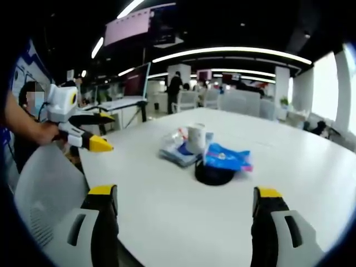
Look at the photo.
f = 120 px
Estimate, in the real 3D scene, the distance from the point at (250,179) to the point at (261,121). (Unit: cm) That's roughly 73 cm.
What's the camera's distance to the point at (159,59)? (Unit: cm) That's 452 cm.
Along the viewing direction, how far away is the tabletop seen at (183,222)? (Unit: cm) 17 cm or so.
